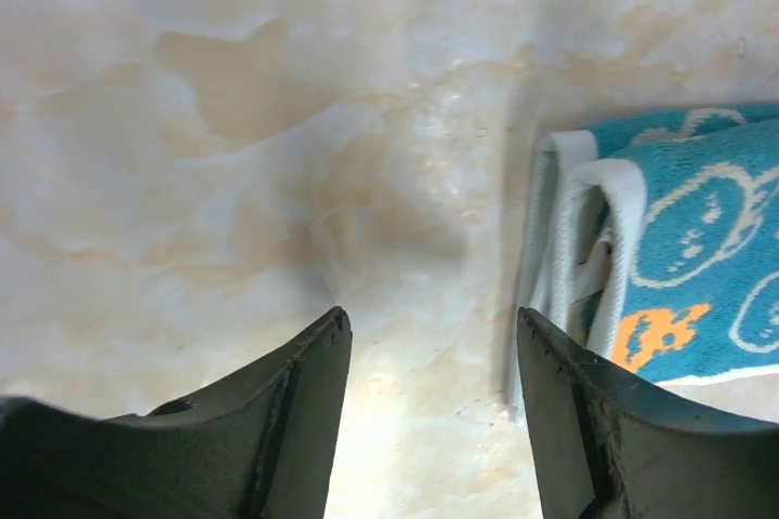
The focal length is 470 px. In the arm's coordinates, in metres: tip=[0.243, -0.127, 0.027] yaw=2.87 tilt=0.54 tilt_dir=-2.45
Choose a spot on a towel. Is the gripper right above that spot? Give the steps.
Towel: pixel (703, 267)
Spot straight below the gripper: (416, 294)
Error right in the picture ≈ 0.100 m
Error up in the picture ≈ 0.007 m
Picture right, in the arm's axes = (cos(yaw), sin(yaw)) = (cos(2.87), sin(2.87)) = (-0.963, 0.268)
Picture up, in the arm's axes = (-sin(yaw), cos(yaw)) = (-0.268, -0.963)
Move = error right × picture right + error up × picture up = 0.100 × (-0.963, 0.268) + 0.007 × (-0.268, -0.963) = (-0.098, 0.020) m
New position = tip + move = (0.243, -0.127) + (-0.098, 0.020) = (0.145, -0.107) m
Distance to move = √((-0.098)² + 0.020²) = 0.100 m
Lined up (within 0.02 m)? 0.100 ≥ 0.02, so no
